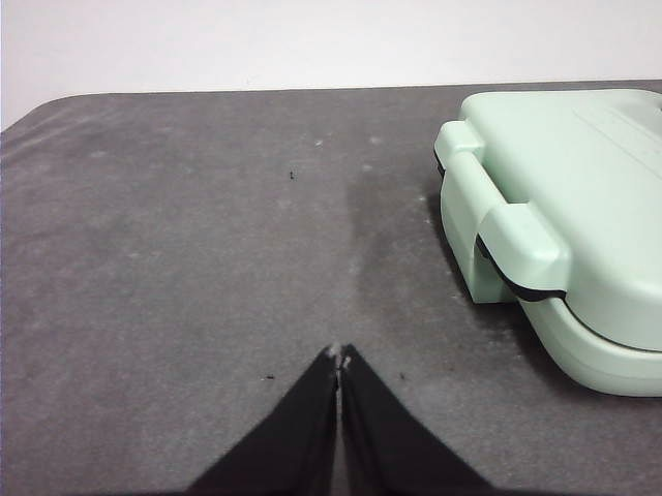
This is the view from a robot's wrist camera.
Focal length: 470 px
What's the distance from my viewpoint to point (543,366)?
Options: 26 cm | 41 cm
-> 26 cm
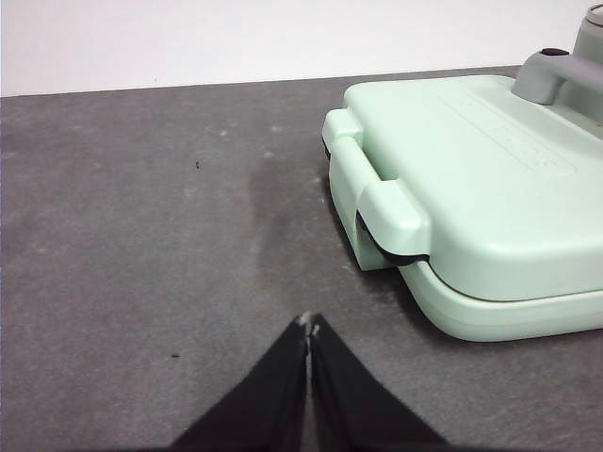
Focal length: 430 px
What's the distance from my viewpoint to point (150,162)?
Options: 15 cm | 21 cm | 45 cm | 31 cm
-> 45 cm
